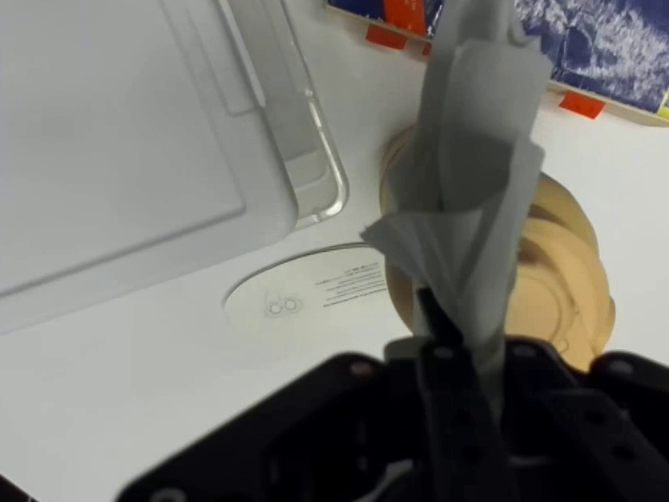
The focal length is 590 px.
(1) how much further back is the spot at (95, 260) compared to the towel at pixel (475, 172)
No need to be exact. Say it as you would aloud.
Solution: one hundred ninety-seven millimetres
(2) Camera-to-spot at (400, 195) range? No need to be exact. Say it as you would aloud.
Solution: one hundred fifty-six millimetres
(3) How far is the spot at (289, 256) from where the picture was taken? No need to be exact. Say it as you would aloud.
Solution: four hundred fifty-eight millimetres
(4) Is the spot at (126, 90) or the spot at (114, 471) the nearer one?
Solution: the spot at (126, 90)
